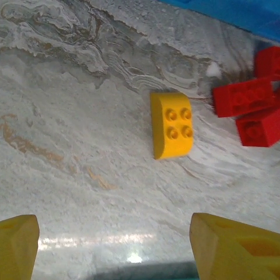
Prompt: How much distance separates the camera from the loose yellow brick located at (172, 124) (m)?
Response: 0.203 m

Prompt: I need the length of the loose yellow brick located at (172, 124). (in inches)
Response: 2.4 in

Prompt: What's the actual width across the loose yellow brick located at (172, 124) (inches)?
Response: 1.4 in

